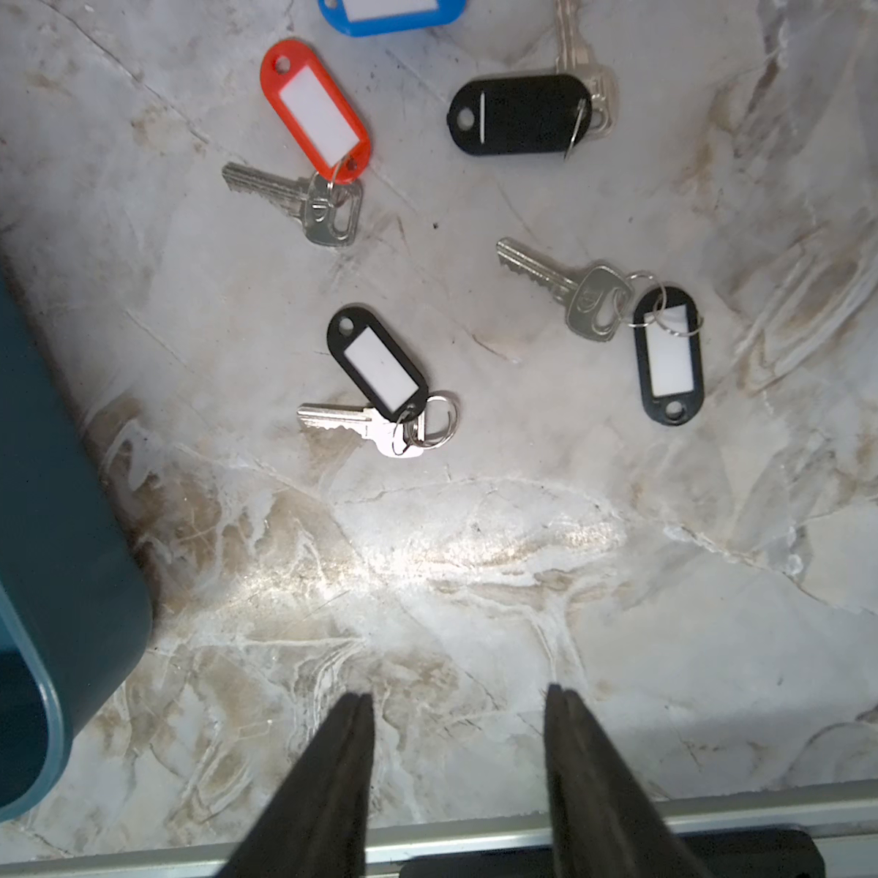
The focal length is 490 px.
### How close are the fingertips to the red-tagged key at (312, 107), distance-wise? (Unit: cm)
18.4 cm

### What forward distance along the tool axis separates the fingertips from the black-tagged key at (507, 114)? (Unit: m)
0.133 m

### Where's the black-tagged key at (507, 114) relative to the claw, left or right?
right

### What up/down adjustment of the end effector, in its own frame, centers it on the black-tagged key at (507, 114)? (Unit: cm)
up: 10.5 cm

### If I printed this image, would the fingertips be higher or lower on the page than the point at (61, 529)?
lower

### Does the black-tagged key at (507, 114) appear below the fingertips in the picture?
no

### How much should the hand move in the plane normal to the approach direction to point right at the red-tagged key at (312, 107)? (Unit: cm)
left: 5.4 cm, then up: 10.7 cm

